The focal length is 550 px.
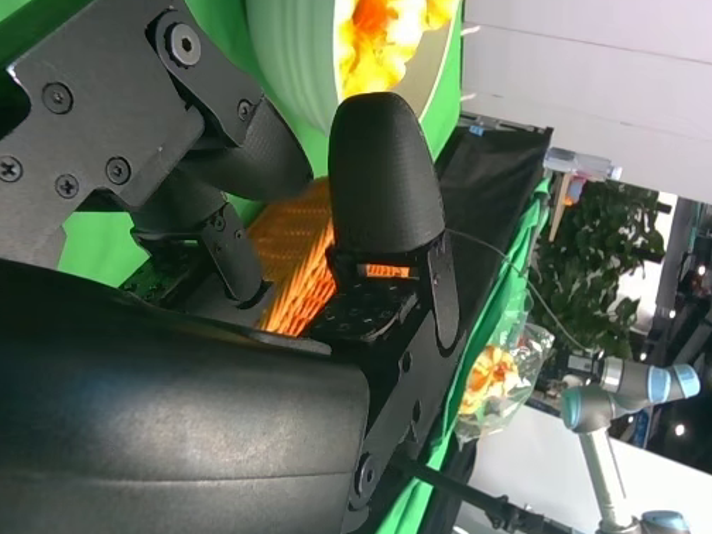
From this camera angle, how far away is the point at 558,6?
2.256 metres

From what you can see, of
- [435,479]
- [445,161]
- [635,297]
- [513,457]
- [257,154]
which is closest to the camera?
[257,154]

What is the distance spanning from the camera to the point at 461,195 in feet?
3.968

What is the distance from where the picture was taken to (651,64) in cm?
223.3

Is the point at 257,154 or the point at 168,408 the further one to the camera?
the point at 257,154

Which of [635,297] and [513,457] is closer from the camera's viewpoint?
[513,457]

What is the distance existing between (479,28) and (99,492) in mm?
2758

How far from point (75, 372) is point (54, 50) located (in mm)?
51

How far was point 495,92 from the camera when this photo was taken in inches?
107.47

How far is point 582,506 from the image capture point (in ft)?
5.811

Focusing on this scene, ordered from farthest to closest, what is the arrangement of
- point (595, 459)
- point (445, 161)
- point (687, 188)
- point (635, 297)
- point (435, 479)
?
point (635, 297)
point (687, 188)
point (595, 459)
point (445, 161)
point (435, 479)

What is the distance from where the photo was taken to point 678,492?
1745 mm

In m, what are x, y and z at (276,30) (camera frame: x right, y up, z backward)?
(-0.046, 0.138, -0.317)

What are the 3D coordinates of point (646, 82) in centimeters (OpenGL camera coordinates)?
(125.8, 79.9, -229.7)

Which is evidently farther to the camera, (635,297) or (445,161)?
(635,297)

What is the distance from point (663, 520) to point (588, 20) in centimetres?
189.8

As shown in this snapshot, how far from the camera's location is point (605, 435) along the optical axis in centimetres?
153.8

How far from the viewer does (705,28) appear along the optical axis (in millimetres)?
2037

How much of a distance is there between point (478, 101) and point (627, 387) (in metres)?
2.012

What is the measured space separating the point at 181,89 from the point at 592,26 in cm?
256.9

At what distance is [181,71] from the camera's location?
0.355ft

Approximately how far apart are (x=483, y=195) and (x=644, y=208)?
382.8 cm

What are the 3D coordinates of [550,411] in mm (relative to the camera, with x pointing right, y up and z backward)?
(715, -532, -2009)
